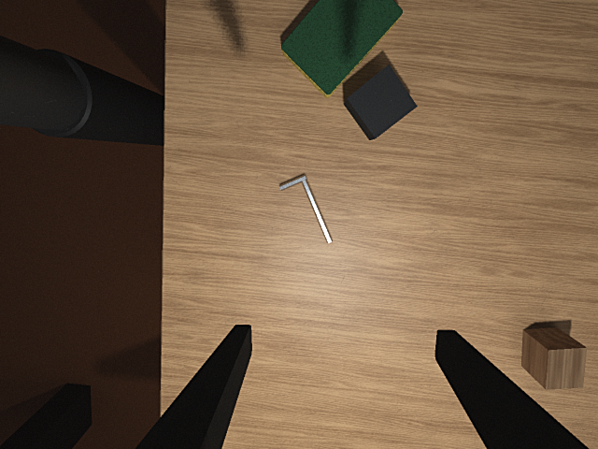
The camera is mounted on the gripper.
Prompt: I need to know if the hex key at [312, 202] is closer than 90 centimeters to the camera. Return a boolean.
Response: true

Prompt: Say whether the block at [379, 103] sits closer to the lens than the spot at pixel [343, 372] does. Return a boolean.
Response: true

Prompt: How far does the camera sit from the sponge at [338, 38]? I need it in centimetres.
Response: 31.8 centimeters

